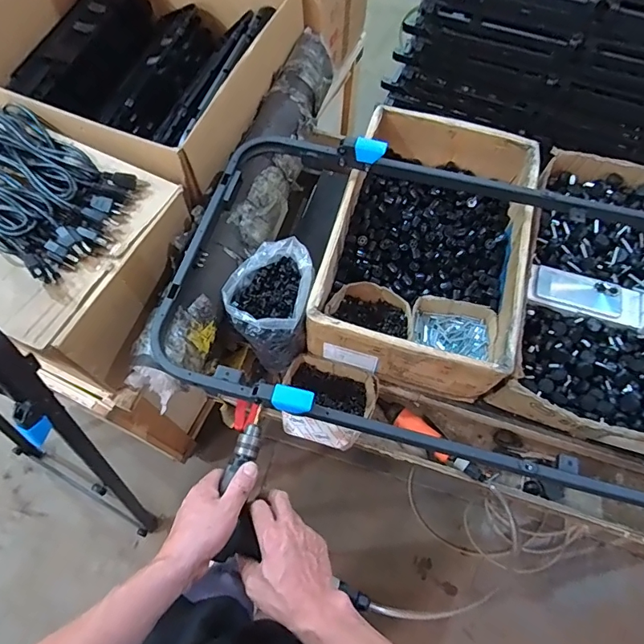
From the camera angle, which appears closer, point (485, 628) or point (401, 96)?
point (485, 628)

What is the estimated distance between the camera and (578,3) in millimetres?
1281

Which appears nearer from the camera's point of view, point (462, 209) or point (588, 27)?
point (462, 209)

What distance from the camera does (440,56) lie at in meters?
1.58

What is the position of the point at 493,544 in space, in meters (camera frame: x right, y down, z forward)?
(0.502, 0.653, 1.326)

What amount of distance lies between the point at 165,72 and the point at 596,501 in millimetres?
1257

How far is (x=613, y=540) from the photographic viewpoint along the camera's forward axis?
1353 mm

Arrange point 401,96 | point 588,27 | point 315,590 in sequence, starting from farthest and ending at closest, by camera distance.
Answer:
point 401,96 → point 588,27 → point 315,590

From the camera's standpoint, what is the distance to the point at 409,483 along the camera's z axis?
1.44 metres

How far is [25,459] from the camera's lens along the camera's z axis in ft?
4.71

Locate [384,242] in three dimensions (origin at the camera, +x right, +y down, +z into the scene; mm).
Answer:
(130, -167, 947)

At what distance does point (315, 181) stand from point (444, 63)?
0.87 m

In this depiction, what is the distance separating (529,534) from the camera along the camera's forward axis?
1418mm

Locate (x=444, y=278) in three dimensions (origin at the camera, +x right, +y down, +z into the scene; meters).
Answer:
(0.249, -0.089, 0.919)

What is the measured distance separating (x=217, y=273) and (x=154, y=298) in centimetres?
12.9

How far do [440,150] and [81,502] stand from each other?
1.43 m

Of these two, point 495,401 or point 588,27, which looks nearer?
point 495,401

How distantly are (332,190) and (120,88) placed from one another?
53.4cm

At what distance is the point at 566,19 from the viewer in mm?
1325

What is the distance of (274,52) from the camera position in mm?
949

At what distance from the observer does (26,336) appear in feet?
2.14

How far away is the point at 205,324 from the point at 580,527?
4.413ft

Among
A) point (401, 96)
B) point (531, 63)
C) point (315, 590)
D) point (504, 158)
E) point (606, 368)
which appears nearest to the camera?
point (315, 590)
